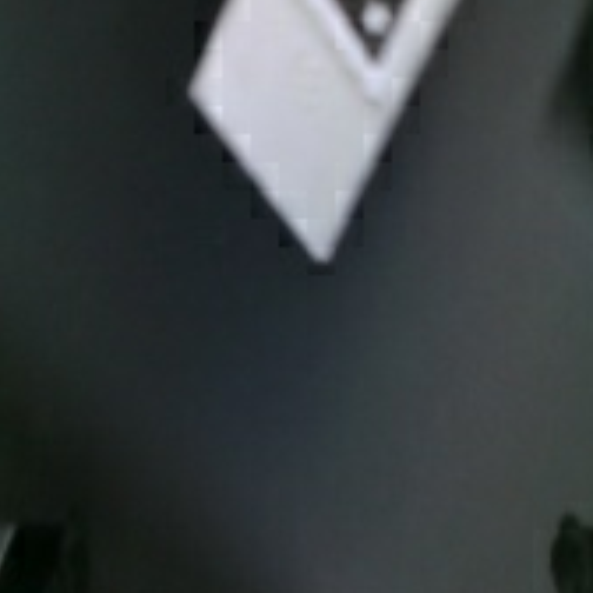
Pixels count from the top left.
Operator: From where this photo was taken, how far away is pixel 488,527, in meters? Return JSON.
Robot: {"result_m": 0.154}
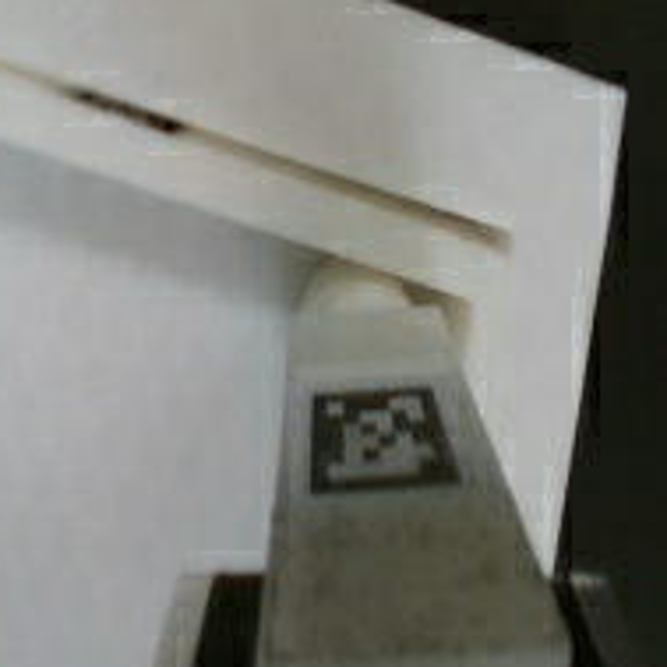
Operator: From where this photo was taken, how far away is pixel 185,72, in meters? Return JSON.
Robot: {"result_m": 0.105}
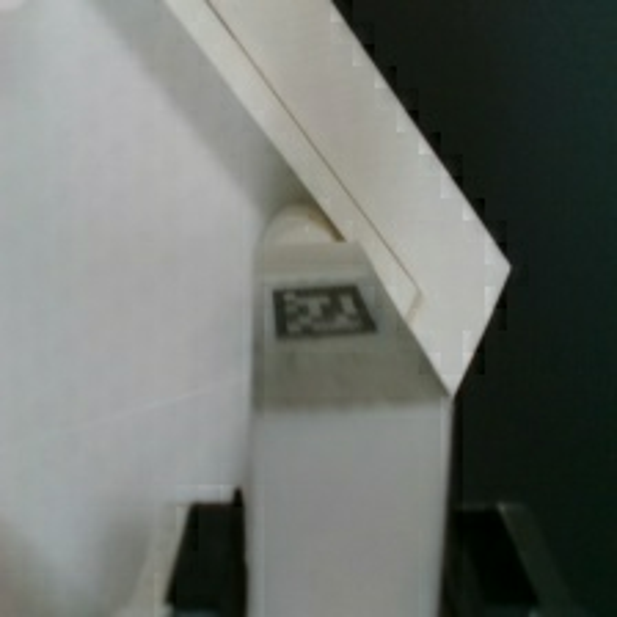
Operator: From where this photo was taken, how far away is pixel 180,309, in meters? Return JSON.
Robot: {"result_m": 0.155}
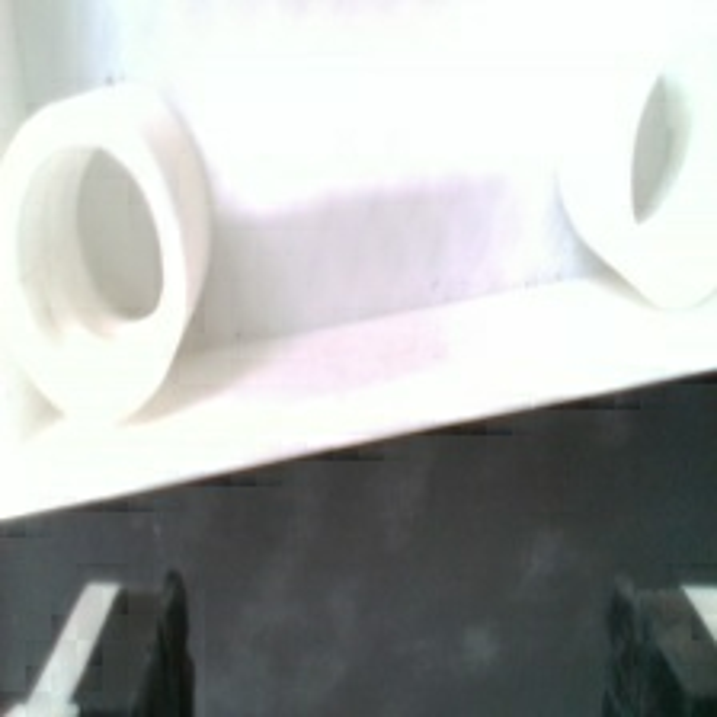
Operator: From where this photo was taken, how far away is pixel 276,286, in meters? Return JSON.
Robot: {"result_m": 0.122}
